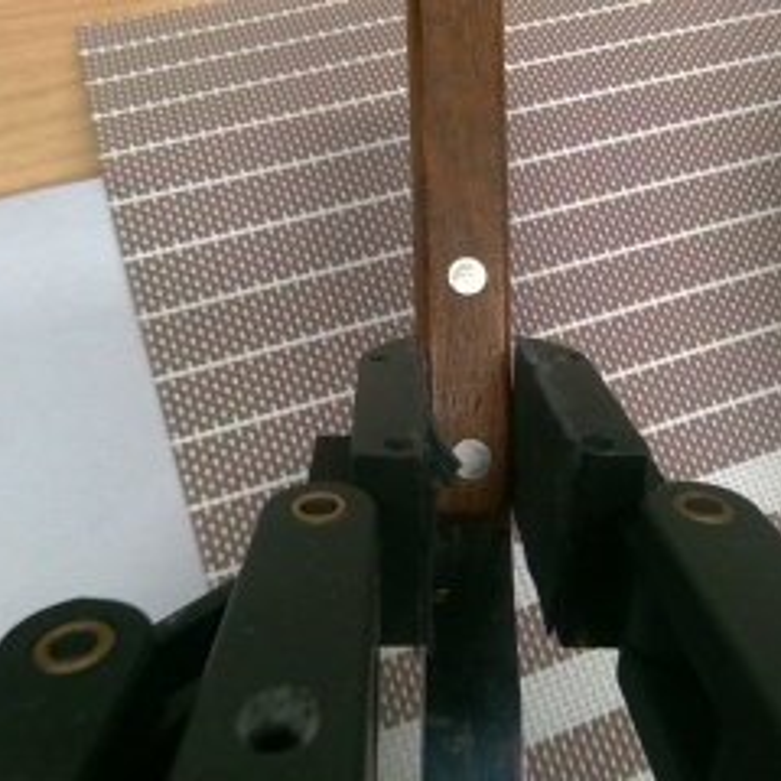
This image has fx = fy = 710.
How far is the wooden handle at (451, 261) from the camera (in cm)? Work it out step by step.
Physical span ≈ 1.3 cm
Opposite edges: (414, 263), (505, 260)
Span in pixels = √((505 - 414)² + (263 - 260)²) = 91 px
Distance from the camera = focal length · physical span / span in pixels = 710 · 1.3 / 91 = 10.1 cm
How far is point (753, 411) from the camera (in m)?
0.148
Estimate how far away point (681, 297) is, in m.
0.153
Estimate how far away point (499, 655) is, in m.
0.090
